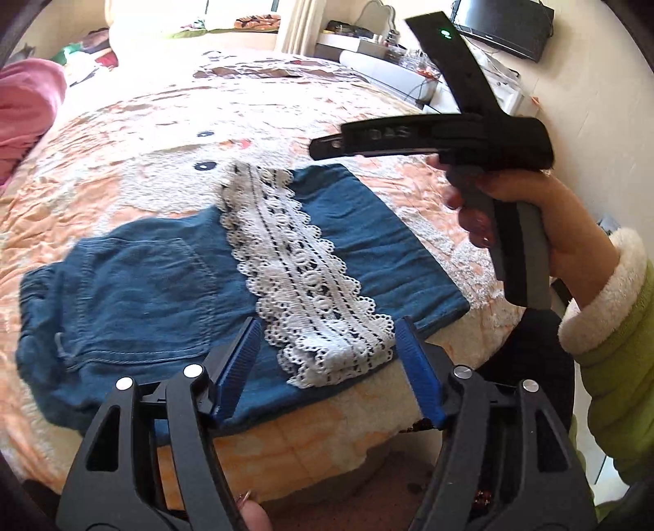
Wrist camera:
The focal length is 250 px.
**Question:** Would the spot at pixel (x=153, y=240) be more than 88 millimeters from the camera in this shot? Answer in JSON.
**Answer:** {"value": true}

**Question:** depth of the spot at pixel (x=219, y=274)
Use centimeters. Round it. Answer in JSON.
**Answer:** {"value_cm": 17}

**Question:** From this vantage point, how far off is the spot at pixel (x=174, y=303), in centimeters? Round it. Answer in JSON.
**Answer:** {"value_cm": 15}

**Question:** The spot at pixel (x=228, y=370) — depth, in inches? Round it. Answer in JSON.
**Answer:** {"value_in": 3}

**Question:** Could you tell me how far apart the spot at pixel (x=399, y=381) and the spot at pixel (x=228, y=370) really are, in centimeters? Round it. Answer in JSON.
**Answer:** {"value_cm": 14}

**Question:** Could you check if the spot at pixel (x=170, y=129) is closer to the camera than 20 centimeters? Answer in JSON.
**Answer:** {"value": false}

